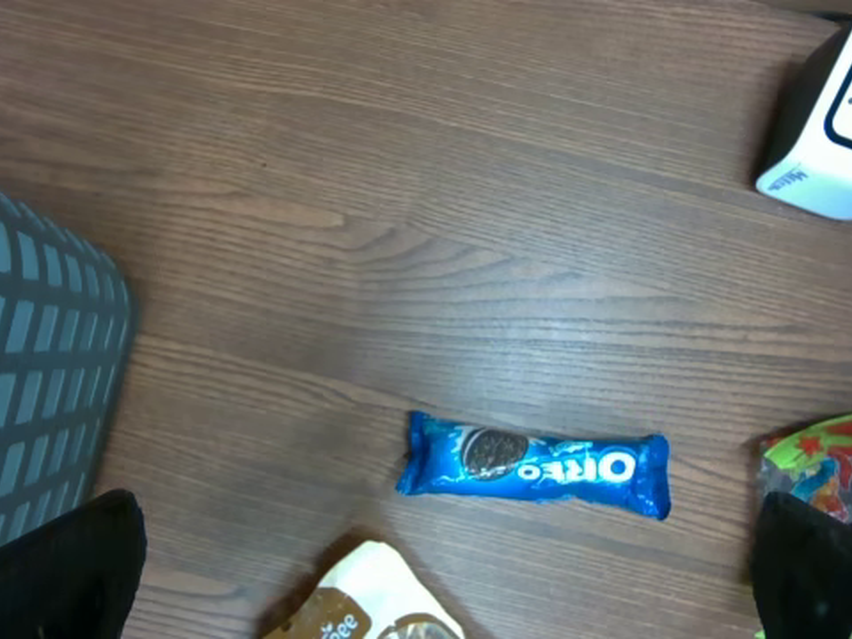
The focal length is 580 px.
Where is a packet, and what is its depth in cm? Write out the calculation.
Pixel: (469, 460)
Opposite edges: (410, 453), (666, 478)
Span in pixels = sqrt((666 - 410)**2 + (478 - 453)**2) = 257 px
True span ~ 18.3 cm
Depth = focal length * true span / span in pixels = 580 * 18.3 / 257 = 41.3 cm
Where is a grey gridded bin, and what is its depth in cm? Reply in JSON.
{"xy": [0, 307], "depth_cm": 23.9}
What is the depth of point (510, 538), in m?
0.43
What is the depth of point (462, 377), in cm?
43.7
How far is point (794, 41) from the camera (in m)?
0.47
